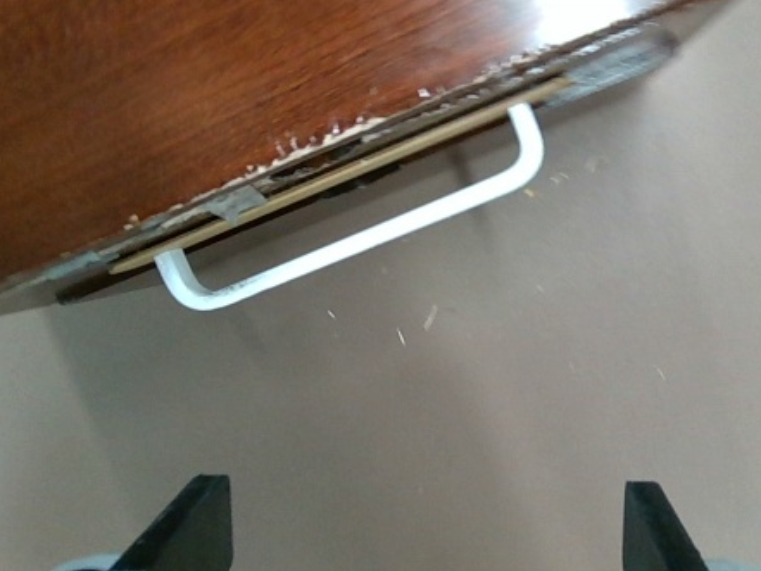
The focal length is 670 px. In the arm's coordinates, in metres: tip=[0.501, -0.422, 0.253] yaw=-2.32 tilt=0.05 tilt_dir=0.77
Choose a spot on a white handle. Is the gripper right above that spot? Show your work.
White handle: at (180, 278)
Spot straight below the gripper: (478, 303)
Offset right in the picture ≈ -0.115 m
Offset up in the picture ≈ 0.039 m
Picture right, in the arm's axes = (cos(yaw), sin(yaw)) = (cos(-2.32), sin(-2.32)) = (-0.681, -0.732)
Picture up, in the arm's axes = (-sin(yaw), cos(yaw)) = (0.732, -0.681)
Move = offset right × picture right + offset up × picture up = -0.115 × (-0.681, -0.732) + 0.039 × (0.732, -0.681) = (0.107, 0.058) m
Target = tip + move = (0.501, -0.422) + (0.107, 0.058) = (0.608, -0.364) m
Distance to move = √(0.107² + 0.058²) = 0.122 m
Lined up (within 0.02 m)? 0.122 ≥ 0.02, so no
